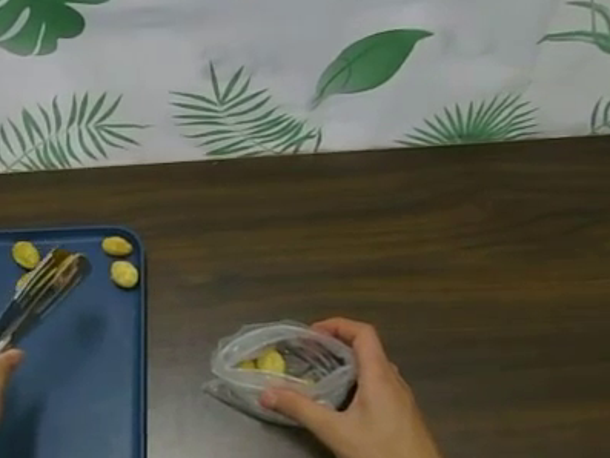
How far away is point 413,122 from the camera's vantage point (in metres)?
0.75

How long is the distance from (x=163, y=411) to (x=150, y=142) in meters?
0.29

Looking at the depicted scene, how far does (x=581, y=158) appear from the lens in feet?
2.62

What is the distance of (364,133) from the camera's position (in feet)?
2.47

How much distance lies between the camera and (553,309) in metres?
0.68

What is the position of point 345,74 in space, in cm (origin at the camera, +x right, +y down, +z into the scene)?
(3.4, -15.7, 68.7)

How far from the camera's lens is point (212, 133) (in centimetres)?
71.6

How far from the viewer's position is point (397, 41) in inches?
26.41

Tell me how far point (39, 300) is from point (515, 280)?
1.353 feet

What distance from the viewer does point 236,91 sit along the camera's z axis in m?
0.68

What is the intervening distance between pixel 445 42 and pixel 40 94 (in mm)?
366

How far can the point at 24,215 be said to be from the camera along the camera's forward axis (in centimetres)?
68.3

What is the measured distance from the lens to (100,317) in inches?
24.15

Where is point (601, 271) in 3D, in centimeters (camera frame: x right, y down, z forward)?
(24.9, 3.9, 70.6)

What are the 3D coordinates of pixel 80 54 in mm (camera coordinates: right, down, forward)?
(-195, -170, 614)
